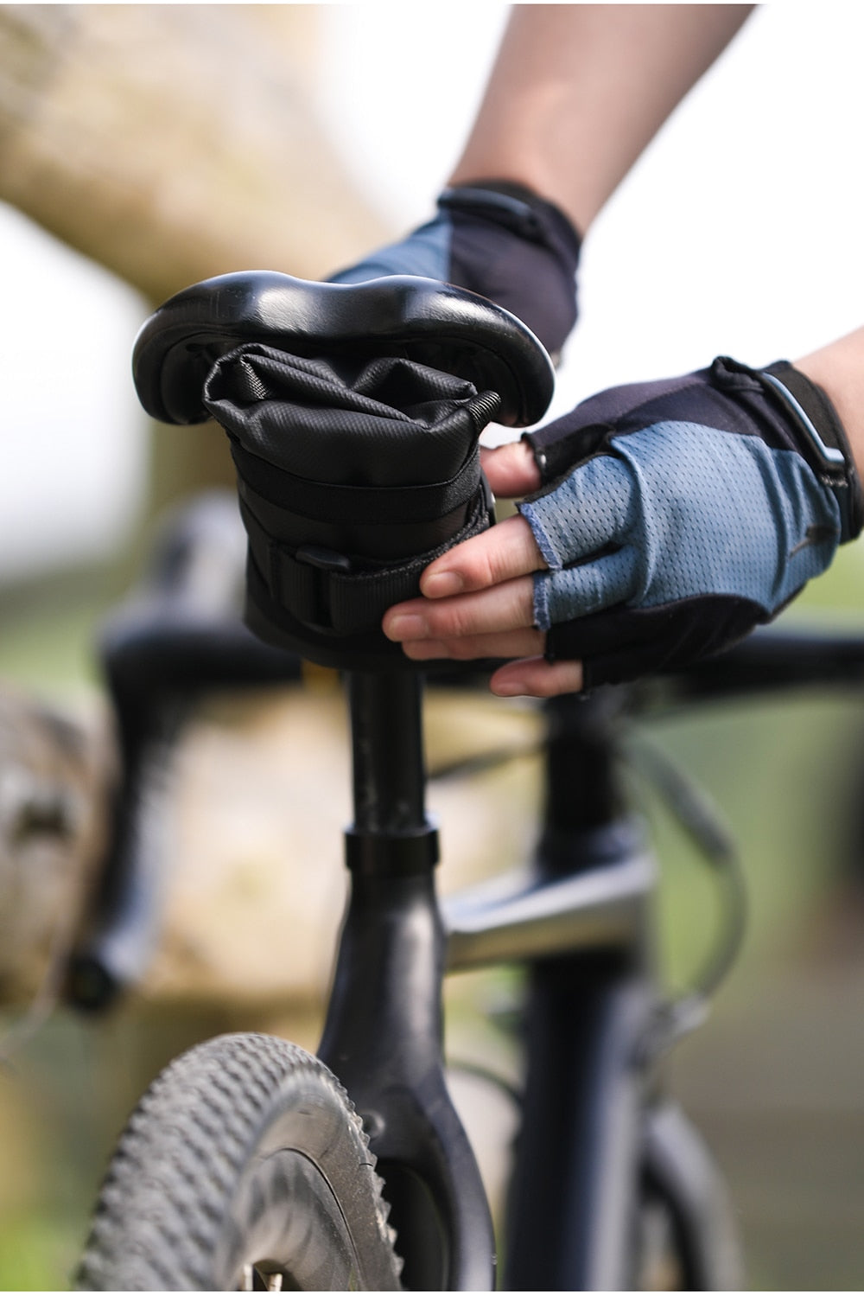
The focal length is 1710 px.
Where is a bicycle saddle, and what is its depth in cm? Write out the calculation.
Position in the image: (334, 333)
Opposite edges: (140, 333), (540, 345)
Size in the image = √((540 − 140)² + (345 − 333)²) = 400 px
Physical size ≈ 14.0 cm
Depth = focal length × physical size / size in the image = 1710 × 14.0 / 400 = 59.9 cm
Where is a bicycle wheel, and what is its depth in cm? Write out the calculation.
Position in the image: (241, 1182)
Opposite edges: (98, 1197), (373, 1164)
Size in the image = √((373 − 98)² + (1197 − 1164)²) = 277 px
Physical size ≈ 8.8 cm
Depth = focal length × physical size / size in the image = 1710 × 8.8 / 277 = 54.3 cm
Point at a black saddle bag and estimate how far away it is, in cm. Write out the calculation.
Position in the image: (346, 488)
Opposite edges: (339, 665), (354, 359)
Size in the image = √((354 − 339)² + (665 − 359)²) = 306 px
Physical size ≈ 10.8 cm
Depth = focal length × physical size / size in the image = 1710 × 10.8 / 306 = 60.4 cm
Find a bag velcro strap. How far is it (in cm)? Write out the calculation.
Position in the image: (355, 496)
Opposite edges: (244, 483), (466, 501)
Size in the image = √((466 − 244)² + (501 − 483)²) = 223 px
Physical size ≈ 7.9 cm
Depth = focal length × physical size / size in the image = 1710 × 7.9 / 223 = 60.6 cm
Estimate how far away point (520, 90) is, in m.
0.782
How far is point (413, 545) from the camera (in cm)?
62.3
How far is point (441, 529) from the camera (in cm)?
62.2
